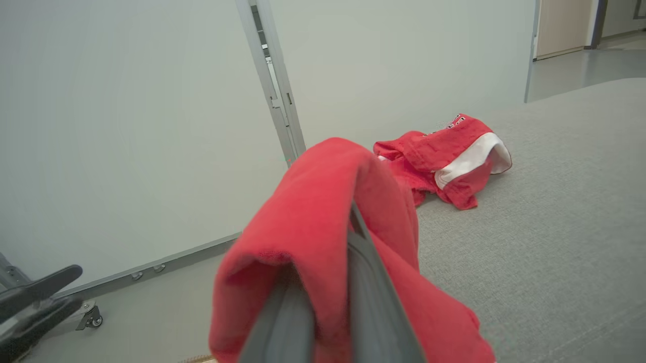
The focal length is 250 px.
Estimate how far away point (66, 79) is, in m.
0.606
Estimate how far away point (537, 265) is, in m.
0.240
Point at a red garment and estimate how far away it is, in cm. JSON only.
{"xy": [442, 162], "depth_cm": 33.3}
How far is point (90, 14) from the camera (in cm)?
57.0
